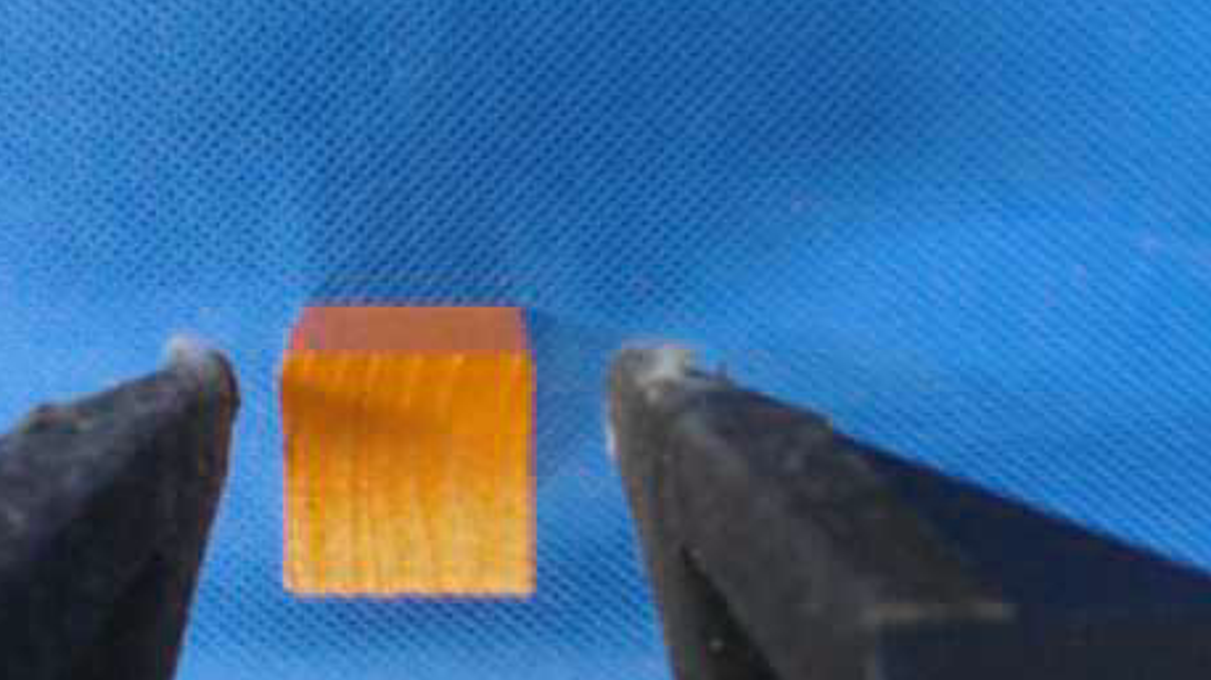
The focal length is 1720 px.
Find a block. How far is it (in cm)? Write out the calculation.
Position in the image: (408, 451)
Endpoints: (284, 451), (535, 451)
Size in the image = 535 - 284 = 251 px
Actual size ≈ 2.4 cm
Distance = focal length · actual size / size in the image = 1720 · 2.4 / 251 = 16.4 cm
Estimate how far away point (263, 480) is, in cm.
19.8
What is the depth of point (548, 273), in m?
0.194
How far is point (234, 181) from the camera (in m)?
0.192
